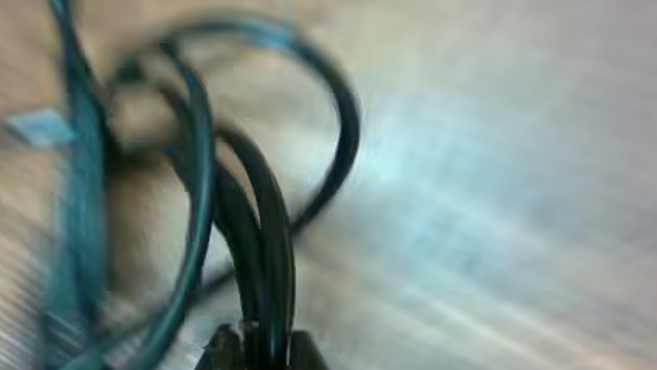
Prompt: the depth at point [428, 284]? (in cm) Digits only.
Response: 16.4

Prompt: Work out how far point [575, 273] is from the camera's viewpoint. (in cm) Digits only.
Response: 16.4

Prompt: From where this photo was taken, how far away is point [646, 282]? (in cm) Digits only.
Response: 16.4

